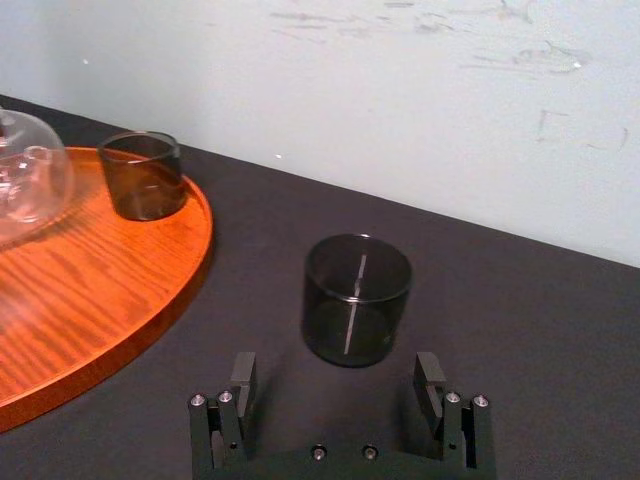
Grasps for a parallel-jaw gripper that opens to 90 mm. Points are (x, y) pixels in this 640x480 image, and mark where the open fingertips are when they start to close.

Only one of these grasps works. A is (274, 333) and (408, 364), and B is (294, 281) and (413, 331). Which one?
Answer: B

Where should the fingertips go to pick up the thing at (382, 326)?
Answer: [[289, 287], [422, 310]]

